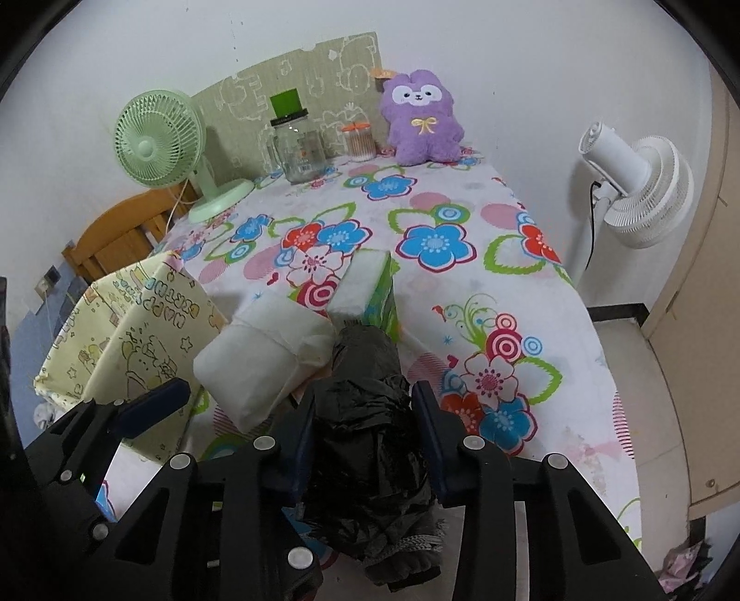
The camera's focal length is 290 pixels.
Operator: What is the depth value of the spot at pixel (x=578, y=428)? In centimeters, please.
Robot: 13.5
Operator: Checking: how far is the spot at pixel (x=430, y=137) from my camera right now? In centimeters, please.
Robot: 41.0
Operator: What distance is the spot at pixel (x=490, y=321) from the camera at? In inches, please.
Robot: 8.1
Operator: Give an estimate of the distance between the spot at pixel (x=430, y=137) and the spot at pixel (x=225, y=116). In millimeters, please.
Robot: 488
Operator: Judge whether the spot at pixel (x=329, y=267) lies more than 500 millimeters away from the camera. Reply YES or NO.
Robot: NO
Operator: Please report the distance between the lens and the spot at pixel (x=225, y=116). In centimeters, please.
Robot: 49.6
